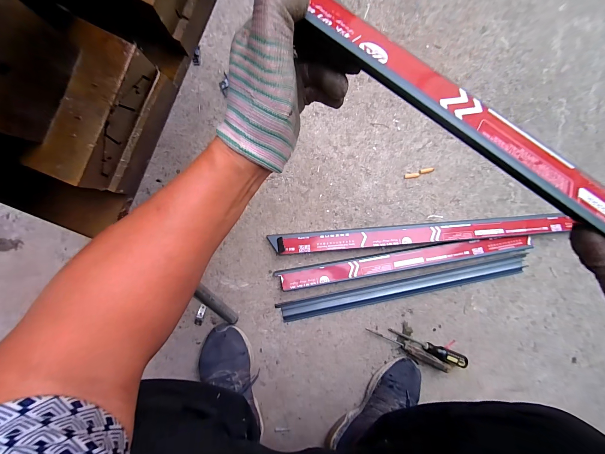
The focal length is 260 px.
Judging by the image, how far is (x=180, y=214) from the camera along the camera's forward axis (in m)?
0.201

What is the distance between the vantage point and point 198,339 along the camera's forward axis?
0.583 meters

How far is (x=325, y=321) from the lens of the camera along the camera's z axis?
2.014ft

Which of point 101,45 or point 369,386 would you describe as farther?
point 369,386

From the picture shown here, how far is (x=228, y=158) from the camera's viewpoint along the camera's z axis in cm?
20.8

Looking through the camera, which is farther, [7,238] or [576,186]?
[7,238]

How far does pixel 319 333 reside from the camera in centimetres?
61.2

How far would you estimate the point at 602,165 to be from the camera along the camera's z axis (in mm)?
629

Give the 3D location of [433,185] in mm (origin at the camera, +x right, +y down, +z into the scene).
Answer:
(302, -96, 603)

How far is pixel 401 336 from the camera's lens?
2.073 ft

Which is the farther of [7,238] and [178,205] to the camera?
[7,238]

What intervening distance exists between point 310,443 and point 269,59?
0.781m

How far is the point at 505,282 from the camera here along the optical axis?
0.646 metres

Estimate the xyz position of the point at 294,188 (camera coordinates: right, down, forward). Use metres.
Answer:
(-0.018, -0.085, 0.581)

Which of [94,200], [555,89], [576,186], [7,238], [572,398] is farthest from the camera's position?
[572,398]

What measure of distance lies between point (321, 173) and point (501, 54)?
0.484 m

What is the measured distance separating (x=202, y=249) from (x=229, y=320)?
389 millimetres

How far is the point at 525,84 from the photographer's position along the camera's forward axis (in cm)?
60.5

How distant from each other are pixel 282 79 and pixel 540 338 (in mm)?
863

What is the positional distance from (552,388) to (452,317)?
1.102 ft

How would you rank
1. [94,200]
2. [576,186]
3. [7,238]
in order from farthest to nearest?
1. [7,238]
2. [94,200]
3. [576,186]

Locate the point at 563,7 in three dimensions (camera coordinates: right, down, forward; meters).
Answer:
(0.576, -0.484, 0.577)

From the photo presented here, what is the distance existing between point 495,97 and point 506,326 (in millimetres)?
550
